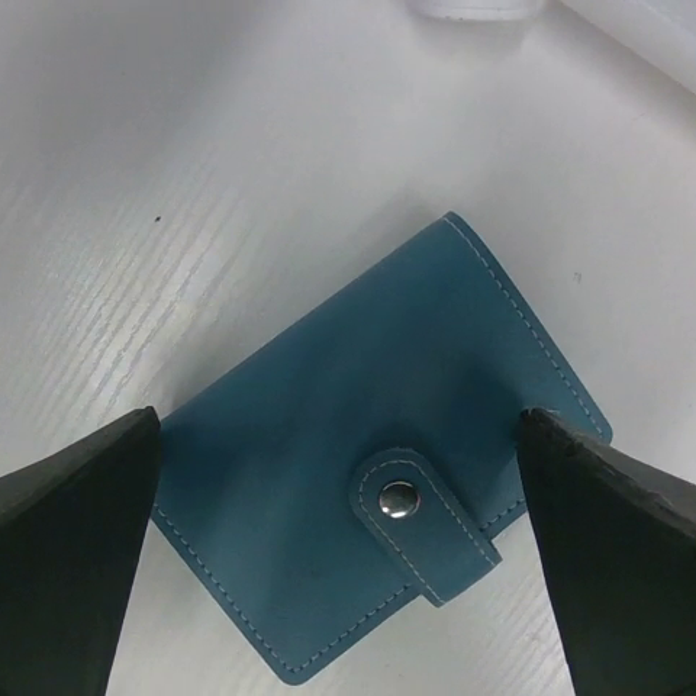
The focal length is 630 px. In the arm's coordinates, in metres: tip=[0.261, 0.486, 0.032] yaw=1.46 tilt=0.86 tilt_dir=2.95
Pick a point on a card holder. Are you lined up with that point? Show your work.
Card holder: at (340, 499)
Going straight down, the gripper lands at: (336, 420)
Gap right in the picture ≈ 0.000 m
Gap up in the picture ≈ -0.019 m
Picture right, in the arm's axes = (cos(yaw), sin(yaw)) = (cos(1.46), sin(1.46)) = (0.111, 0.994)
Picture up, in the arm's axes = (-sin(yaw), cos(yaw)) = (-0.994, 0.111)
Move = gap right × picture right + gap up × picture up = 0.000 × (0.111, 0.994) + (-0.019) × (-0.994, 0.111) = (0.019, -0.002) m
New position = tip + move = (0.261, 0.486) + (0.019, -0.002) = (0.280, 0.484) m
Length of the move = √(0.019² + (-0.002)²) = 0.019 m
Lined up (within 0.02 m)? 0.019 < 0.02, so yes
